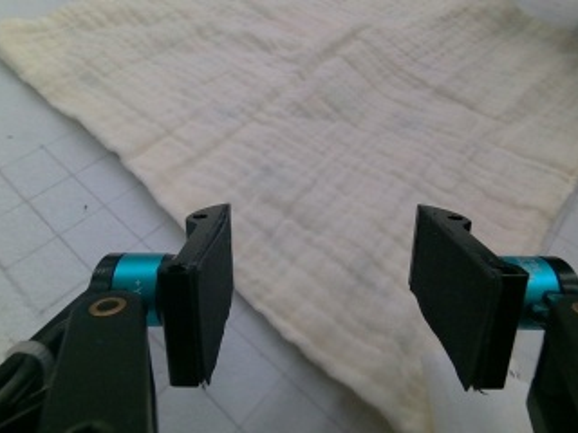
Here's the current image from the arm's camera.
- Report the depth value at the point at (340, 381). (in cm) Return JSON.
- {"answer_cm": 12.0}
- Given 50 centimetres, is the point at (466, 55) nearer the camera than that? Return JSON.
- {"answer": true}
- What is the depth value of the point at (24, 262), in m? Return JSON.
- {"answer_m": 0.136}
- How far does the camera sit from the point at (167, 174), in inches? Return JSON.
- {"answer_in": 6.6}
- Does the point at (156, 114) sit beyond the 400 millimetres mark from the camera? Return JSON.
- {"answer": false}
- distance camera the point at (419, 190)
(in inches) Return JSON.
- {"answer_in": 7.0}
